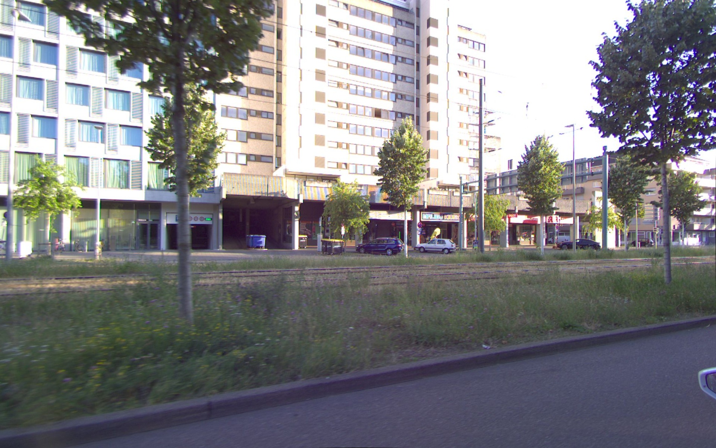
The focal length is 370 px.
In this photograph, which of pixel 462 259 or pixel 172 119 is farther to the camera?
pixel 462 259

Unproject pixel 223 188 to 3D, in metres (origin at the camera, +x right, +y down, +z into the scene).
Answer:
(-11.74, -3.13, 31.42)

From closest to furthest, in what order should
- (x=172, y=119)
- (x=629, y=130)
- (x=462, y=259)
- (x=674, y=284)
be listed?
1. (x=172, y=119)
2. (x=674, y=284)
3. (x=629, y=130)
4. (x=462, y=259)

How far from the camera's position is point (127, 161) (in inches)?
1223

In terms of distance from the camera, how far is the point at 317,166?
47.9m

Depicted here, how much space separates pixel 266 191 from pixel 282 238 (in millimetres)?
10422

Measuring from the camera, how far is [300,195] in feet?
118

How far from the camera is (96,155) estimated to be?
24.6 meters

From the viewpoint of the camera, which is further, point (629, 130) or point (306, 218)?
point (306, 218)

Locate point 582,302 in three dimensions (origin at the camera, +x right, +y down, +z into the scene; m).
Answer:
(3.94, 1.29, 6.51)

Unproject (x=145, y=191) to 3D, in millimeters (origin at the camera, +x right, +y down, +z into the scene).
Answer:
(-18426, -2878, 31450)

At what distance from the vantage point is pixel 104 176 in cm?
3055

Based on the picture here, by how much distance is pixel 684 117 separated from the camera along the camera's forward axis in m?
8.05

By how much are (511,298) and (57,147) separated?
35579 millimetres

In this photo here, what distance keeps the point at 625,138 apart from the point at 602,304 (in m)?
4.78

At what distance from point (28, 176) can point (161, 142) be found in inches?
694

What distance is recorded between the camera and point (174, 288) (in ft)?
20.6

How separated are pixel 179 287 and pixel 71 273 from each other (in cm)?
776

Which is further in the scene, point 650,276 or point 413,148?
point 413,148

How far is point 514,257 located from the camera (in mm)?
19268

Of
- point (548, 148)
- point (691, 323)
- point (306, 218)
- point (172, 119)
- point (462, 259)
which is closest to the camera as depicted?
point (172, 119)

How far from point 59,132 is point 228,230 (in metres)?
22.5

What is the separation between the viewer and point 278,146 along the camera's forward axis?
48.5 m
